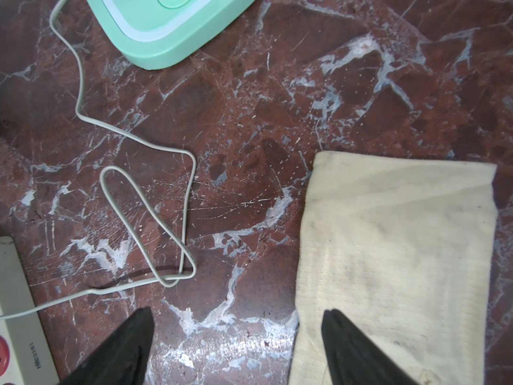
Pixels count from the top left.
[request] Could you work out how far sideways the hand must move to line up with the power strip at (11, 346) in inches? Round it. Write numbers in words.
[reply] left: nine inches
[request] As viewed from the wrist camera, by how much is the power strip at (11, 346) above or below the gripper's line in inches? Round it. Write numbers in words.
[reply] down: five inches
